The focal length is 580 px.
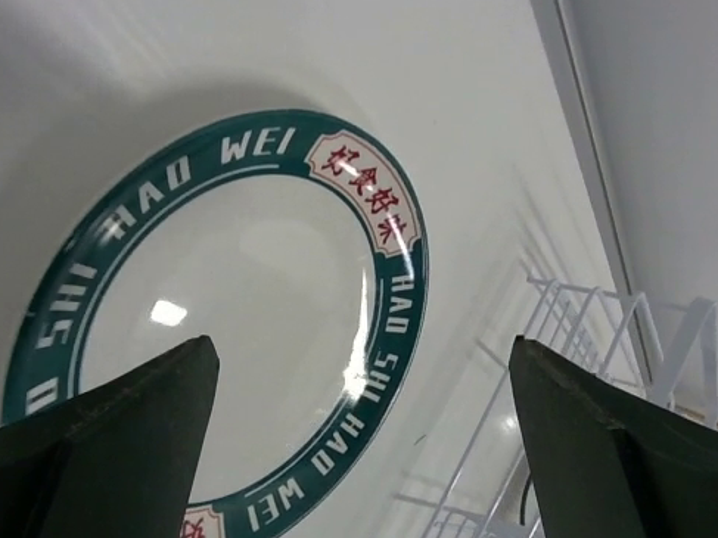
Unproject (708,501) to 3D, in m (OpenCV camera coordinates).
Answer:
(0.038, 0.025, 0.059)

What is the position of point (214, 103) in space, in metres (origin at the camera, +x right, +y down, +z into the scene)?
(-0.045, -0.052, 0.185)

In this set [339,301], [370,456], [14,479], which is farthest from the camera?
[370,456]

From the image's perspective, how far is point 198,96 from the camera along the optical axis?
180mm

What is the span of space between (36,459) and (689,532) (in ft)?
0.268

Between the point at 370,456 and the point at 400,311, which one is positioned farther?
the point at 370,456

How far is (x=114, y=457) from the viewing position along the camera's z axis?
98 millimetres

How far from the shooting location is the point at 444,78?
266 millimetres

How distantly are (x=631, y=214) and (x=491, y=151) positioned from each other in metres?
0.323

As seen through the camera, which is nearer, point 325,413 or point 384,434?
point 325,413

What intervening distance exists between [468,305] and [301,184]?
165 mm

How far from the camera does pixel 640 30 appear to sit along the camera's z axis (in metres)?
0.370

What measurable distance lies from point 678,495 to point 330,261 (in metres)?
0.187

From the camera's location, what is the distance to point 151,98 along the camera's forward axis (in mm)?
170

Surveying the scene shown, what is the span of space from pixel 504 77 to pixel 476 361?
17.9cm

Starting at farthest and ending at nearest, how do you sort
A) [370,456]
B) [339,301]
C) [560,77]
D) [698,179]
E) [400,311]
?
[698,179]
[560,77]
[370,456]
[400,311]
[339,301]

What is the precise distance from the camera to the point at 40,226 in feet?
0.519

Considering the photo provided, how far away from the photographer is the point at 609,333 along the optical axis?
582 millimetres

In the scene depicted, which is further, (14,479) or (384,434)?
(384,434)

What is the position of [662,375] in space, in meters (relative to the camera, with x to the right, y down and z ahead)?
(0.163, 0.057, 0.299)

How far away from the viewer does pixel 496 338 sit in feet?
1.276

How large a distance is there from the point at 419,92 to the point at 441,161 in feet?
0.128

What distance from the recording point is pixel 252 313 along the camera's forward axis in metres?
0.220
